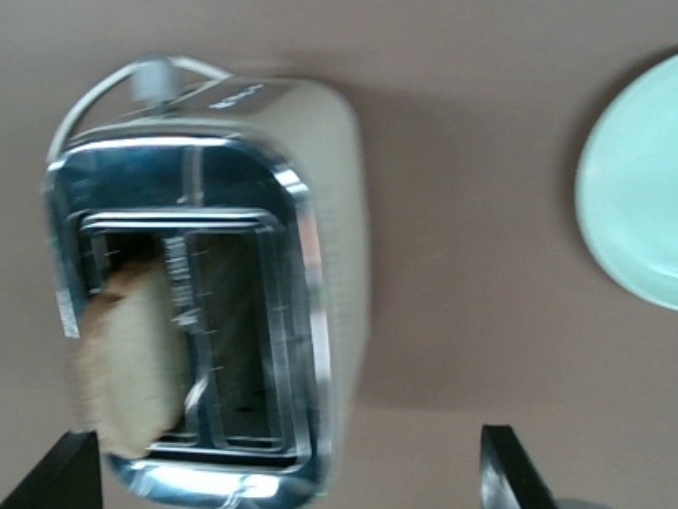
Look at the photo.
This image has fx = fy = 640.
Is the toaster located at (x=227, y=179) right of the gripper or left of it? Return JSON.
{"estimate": "left"}
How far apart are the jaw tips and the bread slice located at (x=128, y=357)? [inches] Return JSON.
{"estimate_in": 8.2}
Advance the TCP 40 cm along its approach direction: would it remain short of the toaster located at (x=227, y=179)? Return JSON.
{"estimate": false}
